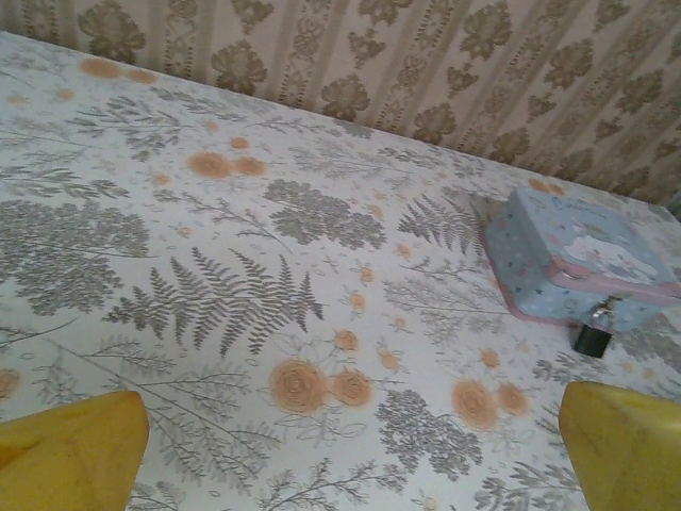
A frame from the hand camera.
Which half of the photo, left or right, would you crop off to keep the padlock at [593, 336]?
A) left
B) right
Answer: A)
To push the tin at [575, 261] off the nearer of the photo's left and right edges, which side of it do I poke, right or left?
A) right
B) left
Answer: B)
Reading the photo right to left like a line of Arabic text, do you come to the tin at [575, 261] before or after the photo's centre?
A) before
B) after
Answer: A)
